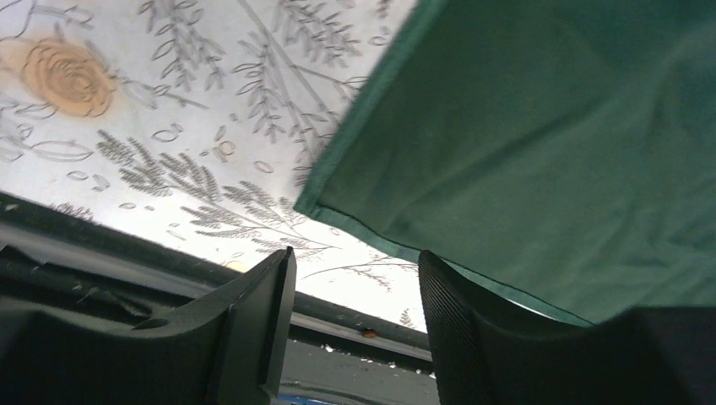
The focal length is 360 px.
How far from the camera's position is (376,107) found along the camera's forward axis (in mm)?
145

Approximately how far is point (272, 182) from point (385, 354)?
15.0 centimetres

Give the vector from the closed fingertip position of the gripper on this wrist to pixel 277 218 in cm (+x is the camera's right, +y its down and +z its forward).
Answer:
(-3.6, -1.3, 2.1)

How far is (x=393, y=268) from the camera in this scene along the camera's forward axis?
0.197 meters

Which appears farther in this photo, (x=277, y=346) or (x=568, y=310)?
(x=568, y=310)

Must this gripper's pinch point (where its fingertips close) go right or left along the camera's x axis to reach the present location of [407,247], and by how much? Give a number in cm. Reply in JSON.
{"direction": "right", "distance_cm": 2.7}

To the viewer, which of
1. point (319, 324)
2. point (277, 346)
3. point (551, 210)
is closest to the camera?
point (277, 346)

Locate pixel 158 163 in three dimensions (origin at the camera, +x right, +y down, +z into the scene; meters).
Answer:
(-0.083, -0.018, 0.148)

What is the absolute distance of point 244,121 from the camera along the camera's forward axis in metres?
0.142

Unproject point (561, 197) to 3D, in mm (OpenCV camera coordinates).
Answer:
(101, -5, 181)

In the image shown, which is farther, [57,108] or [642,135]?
[642,135]

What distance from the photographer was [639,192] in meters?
0.186

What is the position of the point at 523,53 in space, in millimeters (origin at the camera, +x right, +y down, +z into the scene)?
(63, -59, 139)

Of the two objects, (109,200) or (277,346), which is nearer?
(277,346)

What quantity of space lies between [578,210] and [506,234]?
3.9 centimetres

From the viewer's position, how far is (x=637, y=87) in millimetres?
151

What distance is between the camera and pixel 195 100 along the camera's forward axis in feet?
0.447

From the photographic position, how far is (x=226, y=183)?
15.7cm

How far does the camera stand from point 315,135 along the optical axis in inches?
5.87

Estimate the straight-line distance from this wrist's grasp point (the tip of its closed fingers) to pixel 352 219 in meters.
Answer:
0.028

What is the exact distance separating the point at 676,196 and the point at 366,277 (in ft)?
0.556

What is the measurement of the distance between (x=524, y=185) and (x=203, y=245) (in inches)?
6.20

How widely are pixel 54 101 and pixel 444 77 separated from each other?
145 millimetres

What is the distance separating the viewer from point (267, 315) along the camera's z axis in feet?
0.342

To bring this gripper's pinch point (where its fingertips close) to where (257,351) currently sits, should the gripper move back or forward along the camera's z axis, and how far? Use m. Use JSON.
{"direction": "back", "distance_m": 0.053}

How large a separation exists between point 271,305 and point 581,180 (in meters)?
0.157

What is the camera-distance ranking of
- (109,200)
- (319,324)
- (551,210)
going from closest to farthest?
(109,200) < (551,210) < (319,324)
